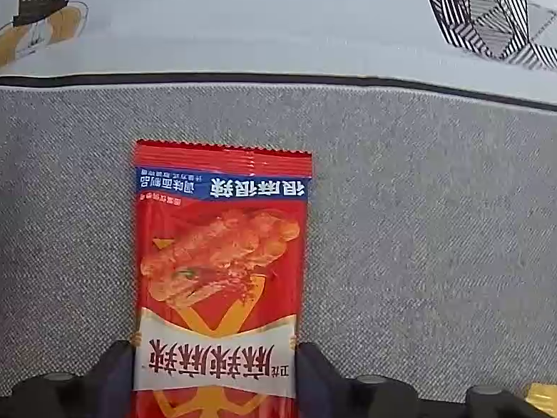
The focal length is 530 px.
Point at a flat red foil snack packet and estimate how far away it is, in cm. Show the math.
Pixel: (218, 321)
Endpoints: (136, 319), (297, 328)
Size in the image = √((297 − 136)² + (328 − 319)²) = 161 px
True size ≈ 4.7 cm
Distance = focal length × true size / size in the image = 530 × 4.7 / 161 = 15.5 cm
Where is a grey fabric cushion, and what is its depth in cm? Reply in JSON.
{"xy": [445, 250], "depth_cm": 18.9}
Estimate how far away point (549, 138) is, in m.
0.212
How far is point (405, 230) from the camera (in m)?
0.192
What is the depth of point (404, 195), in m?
0.199
